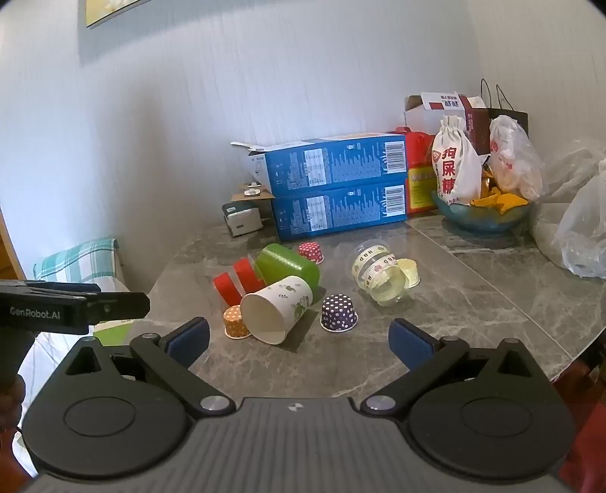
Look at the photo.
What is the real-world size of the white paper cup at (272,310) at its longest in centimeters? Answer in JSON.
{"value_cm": 9.6}
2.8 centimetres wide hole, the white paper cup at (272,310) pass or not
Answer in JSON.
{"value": false}
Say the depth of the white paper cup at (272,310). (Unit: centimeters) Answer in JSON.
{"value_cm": 31.9}
